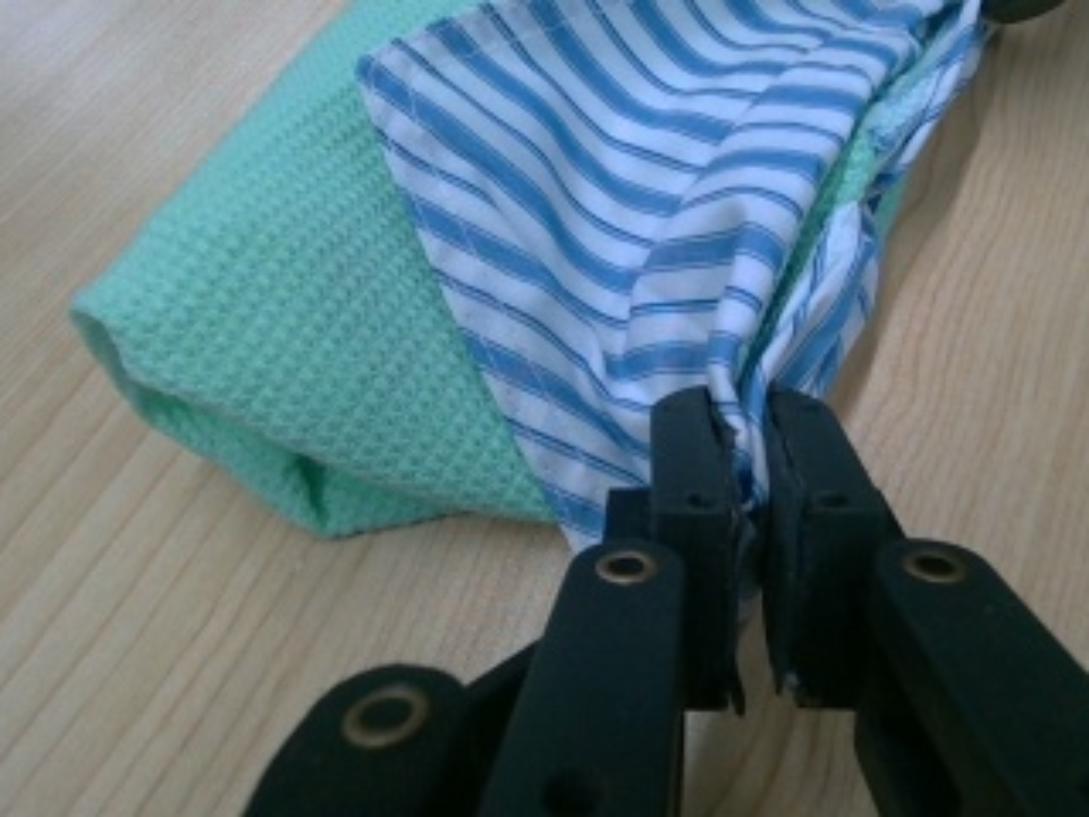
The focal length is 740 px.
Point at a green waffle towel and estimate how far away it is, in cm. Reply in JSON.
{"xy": [256, 321], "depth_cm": 10.9}
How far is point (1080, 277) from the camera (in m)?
0.127
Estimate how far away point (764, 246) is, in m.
0.101
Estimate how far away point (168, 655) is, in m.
0.119
